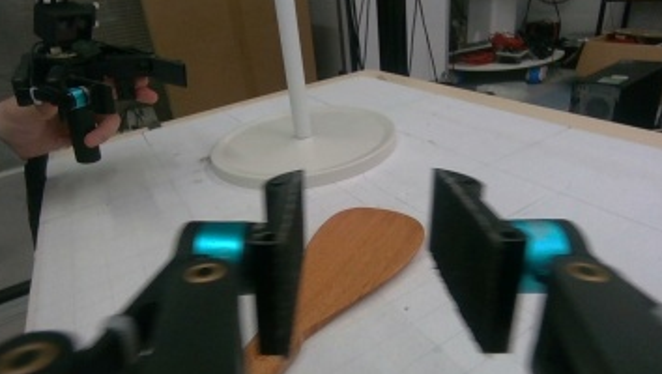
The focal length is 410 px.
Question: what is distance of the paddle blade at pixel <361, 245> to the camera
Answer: approx. 0.274 meters

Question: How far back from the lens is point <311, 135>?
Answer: approx. 0.460 meters

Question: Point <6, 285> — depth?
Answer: approx. 1.288 meters

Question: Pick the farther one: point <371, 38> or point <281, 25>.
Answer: point <371, 38>

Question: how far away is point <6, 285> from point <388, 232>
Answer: approx. 1.506 meters

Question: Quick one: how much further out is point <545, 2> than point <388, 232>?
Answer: approx. 2.786 meters

